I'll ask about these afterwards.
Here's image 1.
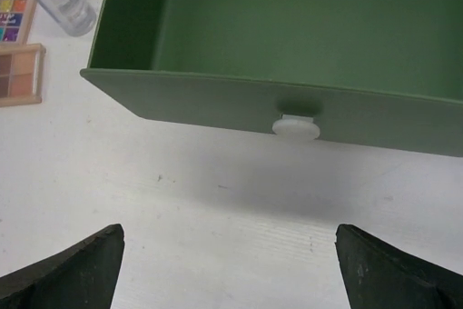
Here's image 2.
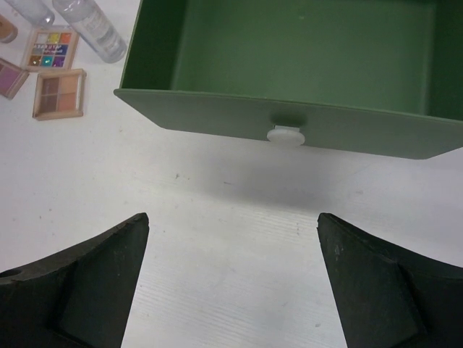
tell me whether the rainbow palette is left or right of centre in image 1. left
